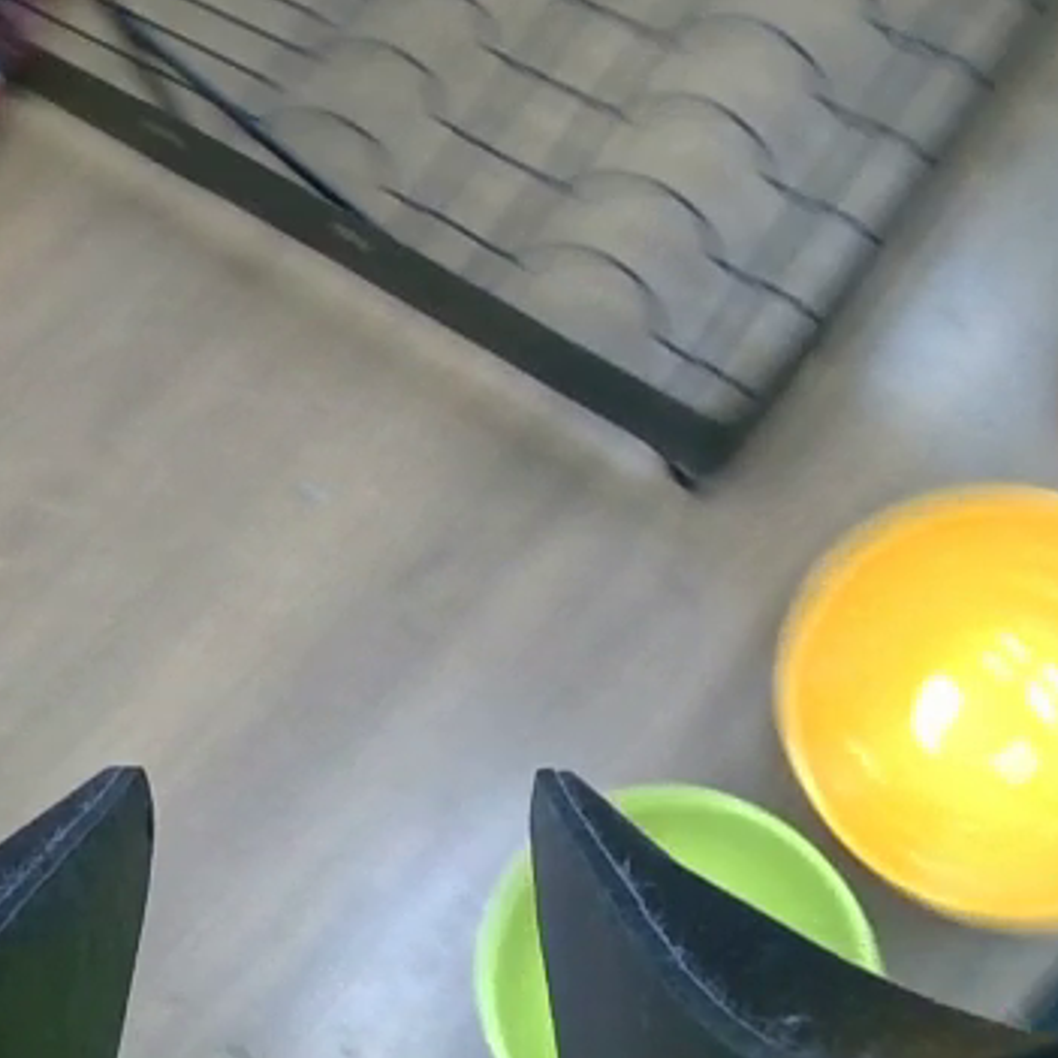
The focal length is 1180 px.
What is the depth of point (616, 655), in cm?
41.8
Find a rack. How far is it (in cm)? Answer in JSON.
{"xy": [625, 143], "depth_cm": 46.4}
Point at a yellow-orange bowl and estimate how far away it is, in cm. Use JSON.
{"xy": [1020, 700], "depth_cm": 36.3}
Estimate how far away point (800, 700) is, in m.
0.357
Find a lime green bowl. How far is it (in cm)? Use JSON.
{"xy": [752, 857], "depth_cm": 35.5}
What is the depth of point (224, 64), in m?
0.519
